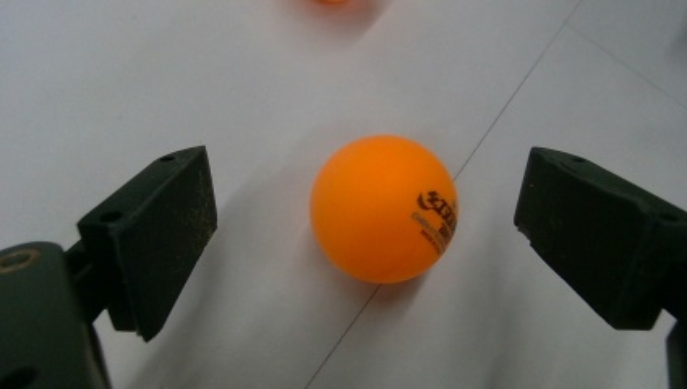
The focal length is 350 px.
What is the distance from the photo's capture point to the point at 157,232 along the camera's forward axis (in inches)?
2.74

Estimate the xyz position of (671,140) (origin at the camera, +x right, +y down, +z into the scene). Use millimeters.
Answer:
(138, -23, 147)

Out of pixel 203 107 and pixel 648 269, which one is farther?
pixel 203 107

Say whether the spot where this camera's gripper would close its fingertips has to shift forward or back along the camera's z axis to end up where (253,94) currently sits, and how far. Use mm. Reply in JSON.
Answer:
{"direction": "forward", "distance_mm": 19}

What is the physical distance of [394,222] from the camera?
0.261 feet

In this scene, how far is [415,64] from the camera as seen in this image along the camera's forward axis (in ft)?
0.462

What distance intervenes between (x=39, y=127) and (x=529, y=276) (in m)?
0.169

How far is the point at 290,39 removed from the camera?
0.136 m

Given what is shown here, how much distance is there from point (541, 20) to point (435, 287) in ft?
0.436

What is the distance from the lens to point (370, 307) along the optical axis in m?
0.109

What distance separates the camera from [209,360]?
0.099m

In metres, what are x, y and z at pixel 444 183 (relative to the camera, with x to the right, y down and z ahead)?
(0.024, -0.003, 0.085)

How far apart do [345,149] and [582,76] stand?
0.415 ft

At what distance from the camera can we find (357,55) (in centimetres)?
13.8

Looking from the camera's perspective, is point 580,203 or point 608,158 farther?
point 608,158

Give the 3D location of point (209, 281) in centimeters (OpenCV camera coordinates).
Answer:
(-4.0, 2.6, 10.5)

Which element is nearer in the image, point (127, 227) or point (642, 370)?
point (127, 227)

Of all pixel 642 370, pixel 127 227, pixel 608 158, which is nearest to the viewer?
pixel 127 227

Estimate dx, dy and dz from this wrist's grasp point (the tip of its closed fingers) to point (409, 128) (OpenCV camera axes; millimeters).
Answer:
(20, -20, 23)

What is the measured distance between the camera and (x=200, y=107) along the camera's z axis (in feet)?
0.400

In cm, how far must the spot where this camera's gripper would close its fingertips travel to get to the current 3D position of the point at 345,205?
2.7

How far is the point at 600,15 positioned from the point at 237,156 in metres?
0.179

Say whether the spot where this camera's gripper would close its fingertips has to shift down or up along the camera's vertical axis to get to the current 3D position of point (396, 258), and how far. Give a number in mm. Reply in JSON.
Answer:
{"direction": "down", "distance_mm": 20}

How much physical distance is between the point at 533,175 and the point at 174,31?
0.131 metres

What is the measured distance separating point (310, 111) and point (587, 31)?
136 mm

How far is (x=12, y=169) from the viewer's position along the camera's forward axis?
0.107 m

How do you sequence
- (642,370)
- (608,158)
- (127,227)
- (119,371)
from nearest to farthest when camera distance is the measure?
(127,227) → (119,371) → (642,370) → (608,158)
